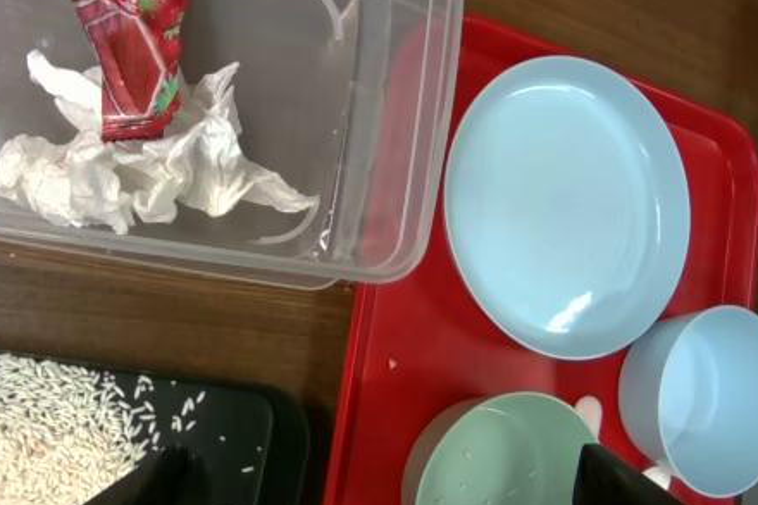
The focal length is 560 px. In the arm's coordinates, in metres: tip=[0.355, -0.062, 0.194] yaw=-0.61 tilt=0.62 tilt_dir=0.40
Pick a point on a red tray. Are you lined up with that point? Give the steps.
Red tray: pixel (431, 359)
Where the gripper would land if lowered straight down: (247, 363)
Offset right in the image ~ 0.103 m
Offset up in the image ~ 0.000 m
Image right, in the arm's axes = (cos(yaw), sin(yaw)) = (cos(-0.61), sin(-0.61)) = (0.820, -0.573)
Image up, in the arm's axes = (-sin(yaw), cos(yaw)) = (0.573, 0.820)
Move = offset right * image right + offset up * image up = 0.103 * (0.820, -0.573) + 0.000 * (0.573, 0.820) = (0.084, -0.059) m
Target = tip + move = (0.355, -0.062) + (0.084, -0.059) = (0.439, -0.121) m
Distance to move = sqrt(0.084**2 + (-0.059)**2) = 0.103 m
Lined up (within 0.02 m)? 0.103 >= 0.02, so no
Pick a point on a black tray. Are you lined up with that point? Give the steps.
Black tray: pixel (250, 414)
Where the gripper would land if lowered straight down: (247, 363)
Offset right in the image ~ 0.002 m
Offset up in the image ~ -0.025 m
Image right, in the arm's axes = (cos(yaw), sin(yaw)) = (cos(-0.61), sin(-0.61)) = (0.820, -0.573)
Image up, in the arm's axes = (-sin(yaw), cos(yaw)) = (0.573, 0.820)
Move = offset right * image right + offset up * image up = 0.002 * (0.820, -0.573) + (-0.025) * (0.573, 0.820) = (-0.013, -0.022) m
Target = tip + move = (0.355, -0.062) + (-0.013, -0.022) = (0.342, -0.084) m
Distance to move = sqrt((-0.013)**2 + (-0.022)**2) = 0.026 m
Lined up (within 0.02 m)? 0.026 >= 0.02, so no
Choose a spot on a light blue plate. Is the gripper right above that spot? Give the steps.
Light blue plate: pixel (565, 178)
Where the gripper would land if lowered straight down: (247, 363)
Offset right in the image ~ 0.196 m
Offset up in the image ~ 0.115 m
Image right, in the arm's axes = (cos(yaw), sin(yaw)) = (cos(-0.61), sin(-0.61)) = (0.820, -0.573)
Image up, in the arm's axes = (-sin(yaw), cos(yaw)) = (0.573, 0.820)
Move = offset right * image right + offset up * image up = 0.196 * (0.820, -0.573) + 0.115 * (0.573, 0.820) = (0.227, -0.018) m
Target = tip + move = (0.355, -0.062) + (0.227, -0.018) = (0.582, -0.080) m
Distance to move = sqrt(0.227**2 + (-0.018)**2) = 0.228 m
Lined up (within 0.02 m)? 0.228 >= 0.02, so no
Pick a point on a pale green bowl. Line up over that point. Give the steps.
Pale green bowl: pixel (491, 466)
Where the gripper would land if lowered straight down: (247, 363)
Offset right in the image ~ 0.143 m
Offset up in the image ~ -0.063 m
Image right, in the arm's axes = (cos(yaw), sin(yaw)) = (cos(-0.61), sin(-0.61)) = (0.820, -0.573)
Image up, in the arm's axes = (-sin(yaw), cos(yaw)) = (0.573, 0.820)
Move = offset right * image right + offset up * image up = 0.143 * (0.820, -0.573) + (-0.063) * (0.573, 0.820) = (0.081, -0.134) m
Target = tip + move = (0.355, -0.062) + (0.081, -0.134) = (0.436, -0.196) m
Distance to move = sqrt(0.081**2 + (-0.134)**2) = 0.157 m
Lined up before moving (within 0.02 m)? 0.157 >= 0.02, so no
